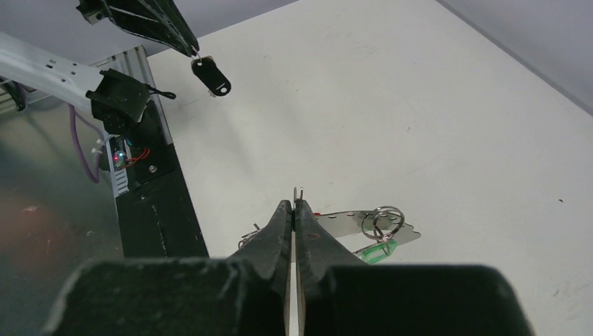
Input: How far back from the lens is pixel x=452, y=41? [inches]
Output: 25.7
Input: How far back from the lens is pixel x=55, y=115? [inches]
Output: 26.0
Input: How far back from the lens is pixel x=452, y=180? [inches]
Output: 19.2
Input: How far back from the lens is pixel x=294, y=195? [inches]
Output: 19.6
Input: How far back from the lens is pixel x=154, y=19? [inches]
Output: 10.2
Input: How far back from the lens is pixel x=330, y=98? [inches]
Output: 23.8
